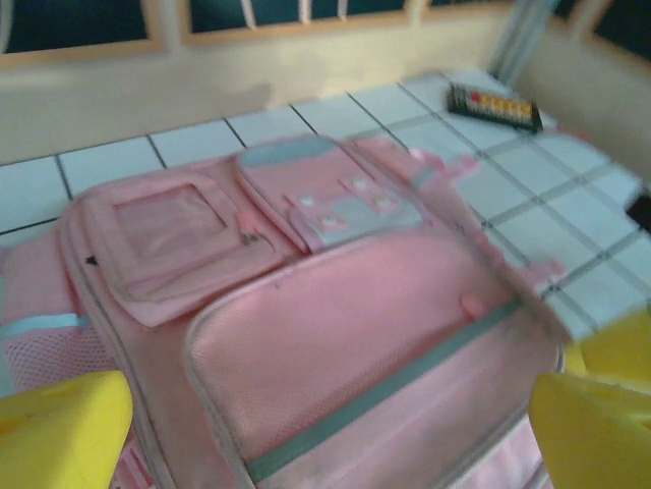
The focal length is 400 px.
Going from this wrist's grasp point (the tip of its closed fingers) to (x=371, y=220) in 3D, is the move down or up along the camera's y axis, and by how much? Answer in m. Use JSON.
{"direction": "up", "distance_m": 0.056}

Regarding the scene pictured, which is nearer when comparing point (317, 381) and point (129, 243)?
point (317, 381)

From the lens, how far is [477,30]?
67.1 cm

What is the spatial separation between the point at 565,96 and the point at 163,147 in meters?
0.663

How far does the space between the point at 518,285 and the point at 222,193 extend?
249mm

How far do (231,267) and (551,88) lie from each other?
27.48 inches

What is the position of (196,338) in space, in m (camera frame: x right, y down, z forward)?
(-0.067, 0.048, 0.212)

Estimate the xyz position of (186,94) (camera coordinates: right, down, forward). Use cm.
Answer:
(-16.3, -18.2, 47.8)

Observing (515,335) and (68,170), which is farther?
(68,170)

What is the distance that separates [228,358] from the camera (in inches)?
8.27

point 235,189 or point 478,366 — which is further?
point 235,189

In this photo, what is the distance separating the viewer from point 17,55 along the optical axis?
1.194 feet

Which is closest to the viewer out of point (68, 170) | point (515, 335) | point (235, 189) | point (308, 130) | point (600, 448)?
point (600, 448)

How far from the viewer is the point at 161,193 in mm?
345

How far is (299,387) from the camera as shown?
8.30 inches

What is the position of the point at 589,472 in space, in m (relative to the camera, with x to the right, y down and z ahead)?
(0.051, 0.043, 0.076)

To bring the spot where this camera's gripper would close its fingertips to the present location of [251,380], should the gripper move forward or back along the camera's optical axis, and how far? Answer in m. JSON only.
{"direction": "forward", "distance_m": 0.112}

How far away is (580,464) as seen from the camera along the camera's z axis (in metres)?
0.079

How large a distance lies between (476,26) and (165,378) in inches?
27.95

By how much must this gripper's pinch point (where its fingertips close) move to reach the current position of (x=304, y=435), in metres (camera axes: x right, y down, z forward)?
(-0.011, 0.057, 0.101)

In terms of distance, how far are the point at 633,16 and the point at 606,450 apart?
0.751 meters

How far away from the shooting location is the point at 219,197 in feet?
1.137

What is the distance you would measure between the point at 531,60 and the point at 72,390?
854 millimetres

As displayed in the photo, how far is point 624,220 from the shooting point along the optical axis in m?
0.518

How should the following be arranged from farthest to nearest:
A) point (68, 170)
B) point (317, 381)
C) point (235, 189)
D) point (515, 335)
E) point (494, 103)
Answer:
point (494, 103), point (68, 170), point (235, 189), point (515, 335), point (317, 381)

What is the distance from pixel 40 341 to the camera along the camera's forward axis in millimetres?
248

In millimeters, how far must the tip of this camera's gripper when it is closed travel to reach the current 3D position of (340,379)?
132
